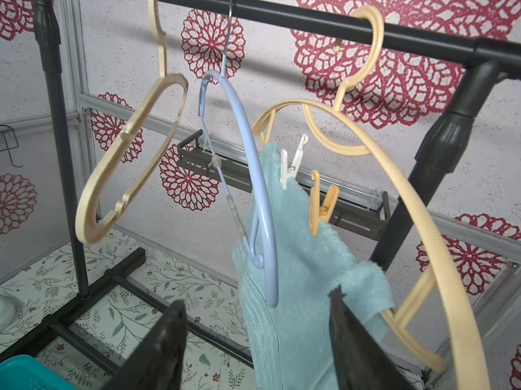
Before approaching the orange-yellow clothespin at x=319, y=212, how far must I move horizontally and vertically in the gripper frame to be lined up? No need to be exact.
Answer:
6 cm right; 6 cm down
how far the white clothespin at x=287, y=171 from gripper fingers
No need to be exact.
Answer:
about 25 cm
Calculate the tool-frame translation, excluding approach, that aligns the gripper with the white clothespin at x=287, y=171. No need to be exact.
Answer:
4 cm right; 6 cm down
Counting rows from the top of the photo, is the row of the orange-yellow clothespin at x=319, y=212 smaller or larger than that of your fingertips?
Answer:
smaller
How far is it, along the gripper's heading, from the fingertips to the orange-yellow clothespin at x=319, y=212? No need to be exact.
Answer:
about 16 cm
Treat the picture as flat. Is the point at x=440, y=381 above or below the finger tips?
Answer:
below
